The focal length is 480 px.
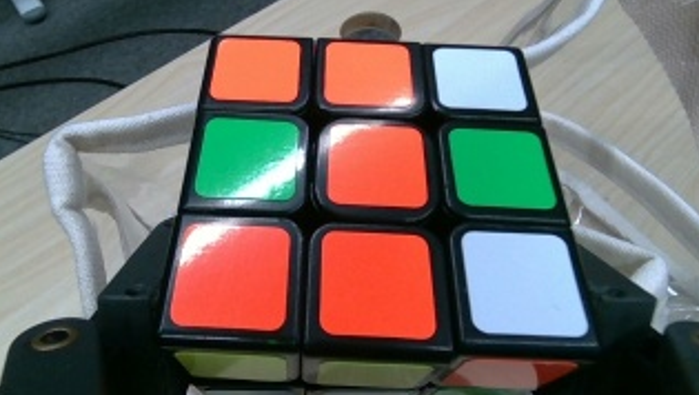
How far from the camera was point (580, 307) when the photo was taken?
7.0 cm

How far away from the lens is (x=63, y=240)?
0.975 feet

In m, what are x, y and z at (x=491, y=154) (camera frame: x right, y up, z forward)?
(0.023, 0.007, 0.083)

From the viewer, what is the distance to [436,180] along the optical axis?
0.262 feet

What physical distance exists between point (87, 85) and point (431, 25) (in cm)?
114.9

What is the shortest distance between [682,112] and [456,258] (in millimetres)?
373

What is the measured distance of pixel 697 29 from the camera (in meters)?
0.193

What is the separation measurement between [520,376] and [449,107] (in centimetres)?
4.6

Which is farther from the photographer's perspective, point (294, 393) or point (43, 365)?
point (294, 393)

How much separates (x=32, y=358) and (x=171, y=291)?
0.019 m

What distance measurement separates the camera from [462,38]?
15.97 inches

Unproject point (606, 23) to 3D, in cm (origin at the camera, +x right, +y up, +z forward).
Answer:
(20.8, 14.1, 41.5)

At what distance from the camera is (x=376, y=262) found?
0.071 metres

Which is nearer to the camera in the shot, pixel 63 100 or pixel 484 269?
pixel 484 269

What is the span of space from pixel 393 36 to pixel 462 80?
33.5cm

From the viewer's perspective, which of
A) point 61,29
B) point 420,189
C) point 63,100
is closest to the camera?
point 420,189

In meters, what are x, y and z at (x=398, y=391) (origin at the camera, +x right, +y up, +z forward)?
(0.008, -0.033, 0.081)

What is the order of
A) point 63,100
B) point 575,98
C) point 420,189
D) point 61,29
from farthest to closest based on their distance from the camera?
point 61,29 > point 63,100 > point 575,98 > point 420,189

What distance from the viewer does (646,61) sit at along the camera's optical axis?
0.393 m

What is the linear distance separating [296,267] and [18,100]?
1461 mm

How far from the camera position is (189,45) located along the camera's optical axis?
1350 mm

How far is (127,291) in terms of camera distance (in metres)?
0.069

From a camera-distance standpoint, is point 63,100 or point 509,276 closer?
point 509,276
